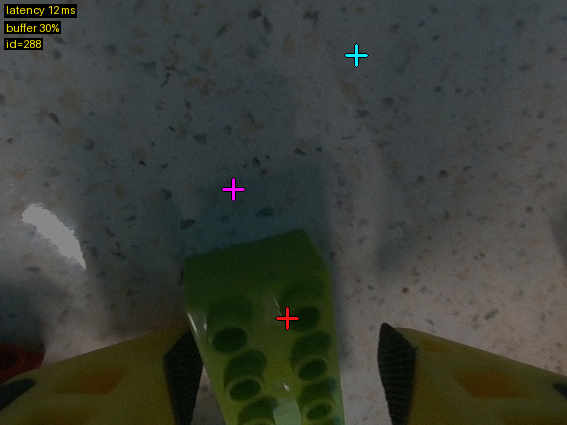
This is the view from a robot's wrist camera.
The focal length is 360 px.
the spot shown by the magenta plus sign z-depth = 8.3 centimetres
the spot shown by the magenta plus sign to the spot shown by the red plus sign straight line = 3.2 centimetres
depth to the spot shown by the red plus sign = 7.6 centimetres
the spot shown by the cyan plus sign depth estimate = 7.7 centimetres
